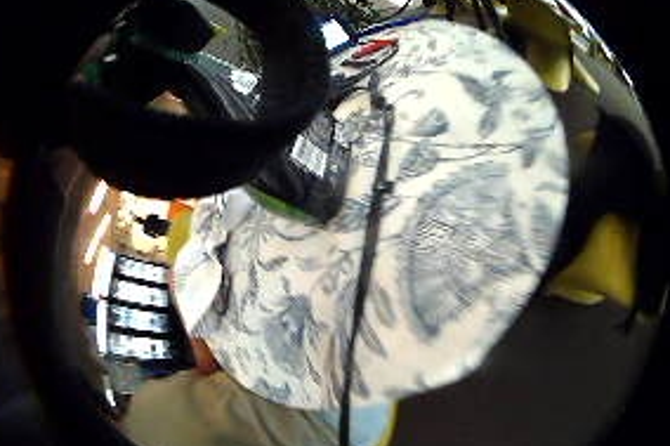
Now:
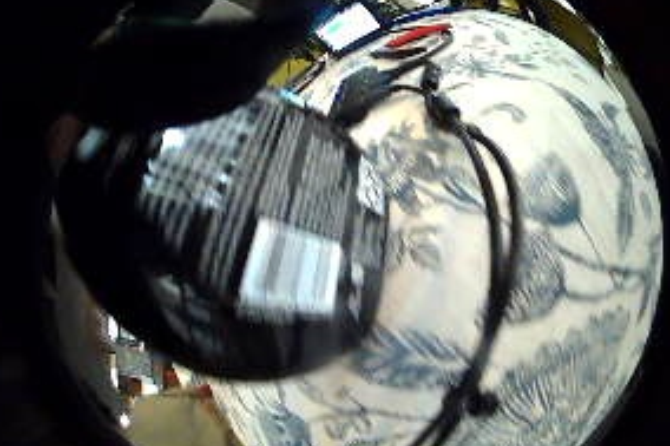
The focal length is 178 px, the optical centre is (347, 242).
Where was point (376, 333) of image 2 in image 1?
[347, 203]
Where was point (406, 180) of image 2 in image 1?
[360, 134]
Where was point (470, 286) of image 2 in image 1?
[392, 173]
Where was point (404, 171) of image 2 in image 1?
[358, 130]
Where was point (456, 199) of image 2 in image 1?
[383, 137]
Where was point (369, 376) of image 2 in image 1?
[347, 229]
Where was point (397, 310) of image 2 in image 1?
[357, 189]
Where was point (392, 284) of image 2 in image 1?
[353, 178]
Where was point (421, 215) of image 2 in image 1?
[367, 147]
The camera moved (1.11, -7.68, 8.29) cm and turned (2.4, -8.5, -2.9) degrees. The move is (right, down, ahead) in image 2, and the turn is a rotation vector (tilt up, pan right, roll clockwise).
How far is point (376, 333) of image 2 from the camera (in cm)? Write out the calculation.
Same point in image 1: (347, 203)
Lens distortion: too large to triangulate
Depth ~ 8.9 cm
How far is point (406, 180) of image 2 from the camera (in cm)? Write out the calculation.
Same point in image 1: (360, 134)
Lens distortion: too large to triangulate
Depth ~ 11.0 cm
